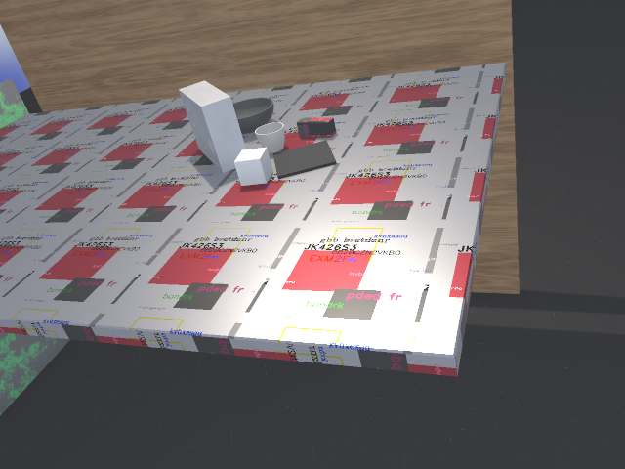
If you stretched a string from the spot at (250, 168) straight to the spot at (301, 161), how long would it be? 10 cm.
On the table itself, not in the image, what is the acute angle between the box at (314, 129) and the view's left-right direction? 30°.
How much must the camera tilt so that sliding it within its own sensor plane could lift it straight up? 31°.
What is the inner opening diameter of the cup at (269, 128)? 5 cm.
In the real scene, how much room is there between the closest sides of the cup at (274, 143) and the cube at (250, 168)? 7 cm.
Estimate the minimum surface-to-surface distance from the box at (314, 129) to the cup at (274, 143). 3 cm.
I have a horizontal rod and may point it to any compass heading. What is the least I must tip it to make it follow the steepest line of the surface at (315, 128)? 90°.
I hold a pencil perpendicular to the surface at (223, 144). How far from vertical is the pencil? 90°.
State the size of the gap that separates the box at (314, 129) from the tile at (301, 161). 2 cm.
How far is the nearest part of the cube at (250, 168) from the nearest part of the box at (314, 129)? 14 cm.
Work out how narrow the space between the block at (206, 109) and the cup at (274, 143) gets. 3 cm.
